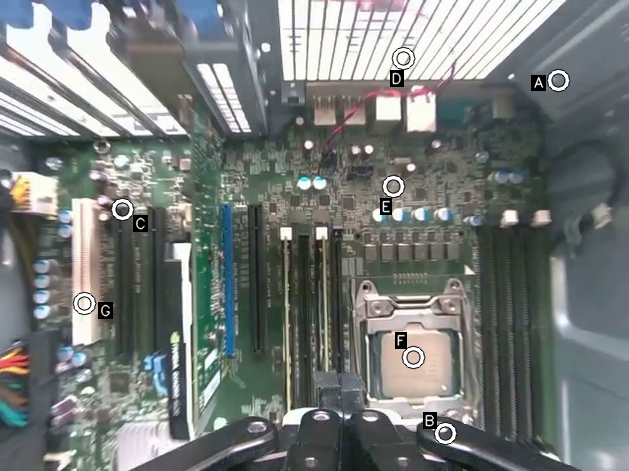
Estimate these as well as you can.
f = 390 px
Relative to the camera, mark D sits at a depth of 19.0 centimetres.
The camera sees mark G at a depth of 22.4 centimetres.
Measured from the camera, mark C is 23.6 centimetres away.
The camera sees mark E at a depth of 24.8 centimetres.
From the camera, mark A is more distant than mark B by 8.1 centimetres.
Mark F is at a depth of 23.8 centimetres.
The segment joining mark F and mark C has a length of 19.9 centimetres.
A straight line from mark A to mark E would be 10.2 centimetres long.
